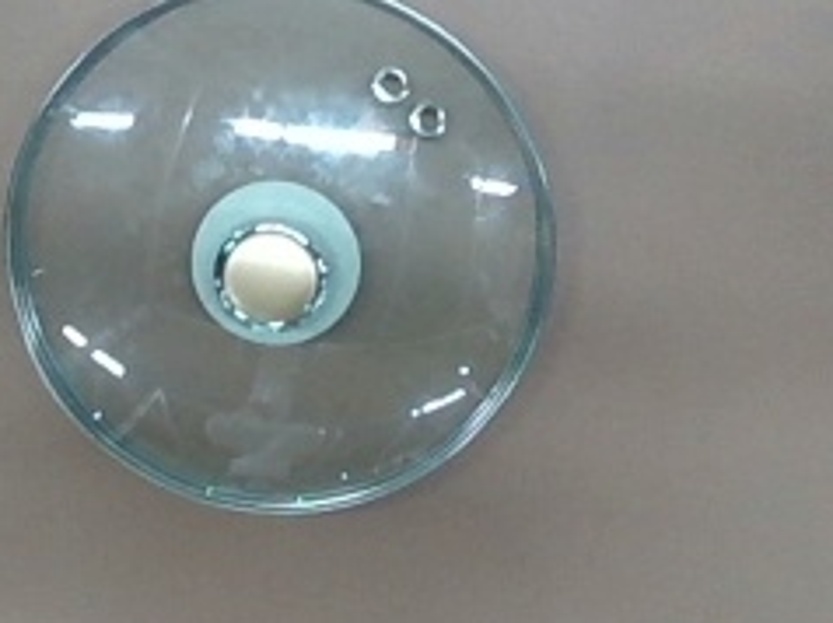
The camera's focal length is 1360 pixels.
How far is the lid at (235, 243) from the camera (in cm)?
59.6
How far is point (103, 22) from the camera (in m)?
0.583
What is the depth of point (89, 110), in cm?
58.9
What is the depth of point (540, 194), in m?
0.588
